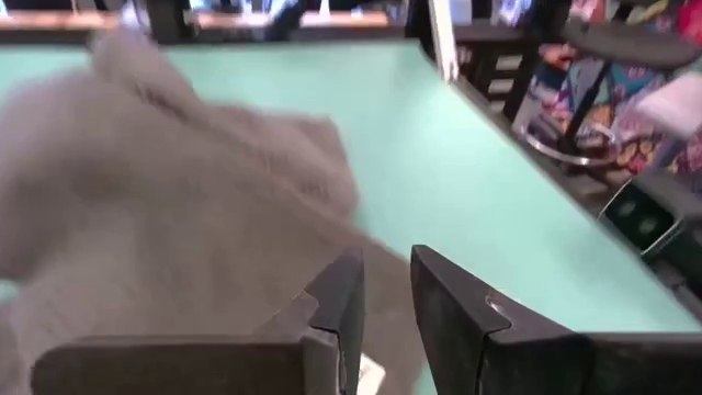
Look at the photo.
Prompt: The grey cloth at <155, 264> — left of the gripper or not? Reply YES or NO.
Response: YES

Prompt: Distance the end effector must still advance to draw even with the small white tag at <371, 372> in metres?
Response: Looks like 0.045m.

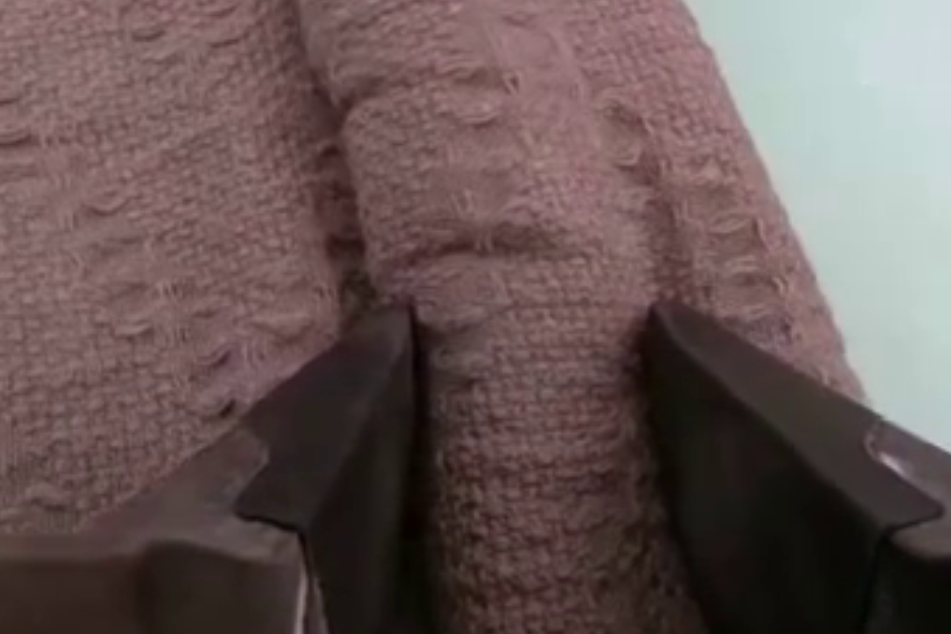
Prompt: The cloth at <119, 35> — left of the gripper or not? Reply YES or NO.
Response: YES

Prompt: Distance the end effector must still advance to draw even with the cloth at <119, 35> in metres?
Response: Looks like 0.046m.

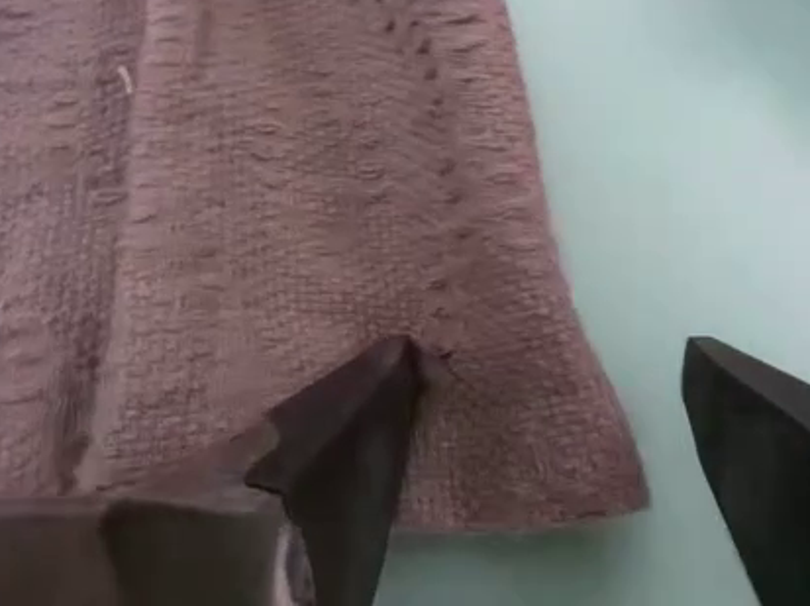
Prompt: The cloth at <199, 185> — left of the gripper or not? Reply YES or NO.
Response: YES

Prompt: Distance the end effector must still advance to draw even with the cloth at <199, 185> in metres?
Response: Looks like 0.016m.

